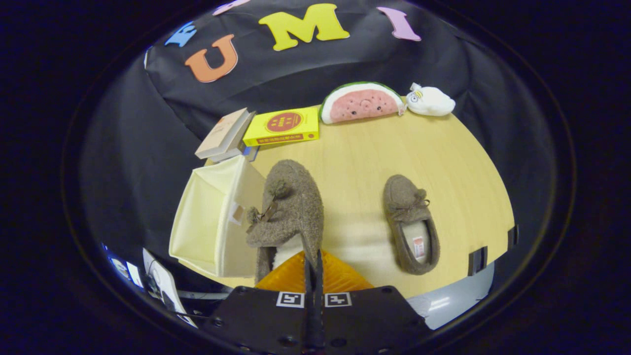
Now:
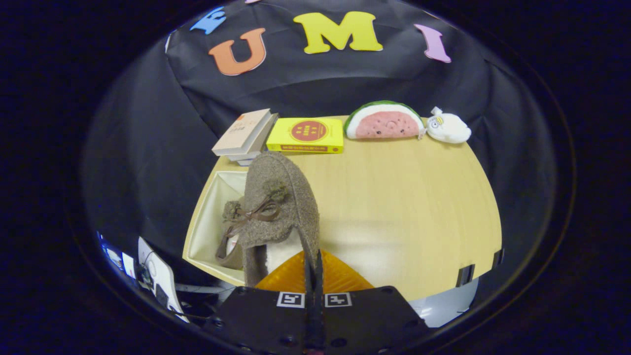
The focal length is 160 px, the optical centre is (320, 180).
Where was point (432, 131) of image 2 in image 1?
[412, 106]
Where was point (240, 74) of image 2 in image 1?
[216, 80]
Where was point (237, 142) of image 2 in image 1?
[216, 142]
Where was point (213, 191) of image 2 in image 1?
[191, 189]
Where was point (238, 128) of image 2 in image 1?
[218, 130]
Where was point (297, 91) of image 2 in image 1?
[272, 88]
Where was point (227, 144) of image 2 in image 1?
[207, 146]
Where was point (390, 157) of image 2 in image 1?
[370, 136]
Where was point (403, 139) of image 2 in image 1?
[382, 118]
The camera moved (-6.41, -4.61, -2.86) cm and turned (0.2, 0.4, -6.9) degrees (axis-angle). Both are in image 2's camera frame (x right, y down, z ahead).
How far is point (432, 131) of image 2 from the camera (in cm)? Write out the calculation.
In image 1: (412, 106)
Lens distortion: too large to triangulate
Depth ≈ 48.4 cm
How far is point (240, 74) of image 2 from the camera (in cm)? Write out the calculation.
In image 1: (216, 80)
Lens distortion: too large to triangulate
Depth ≈ 56.4 cm
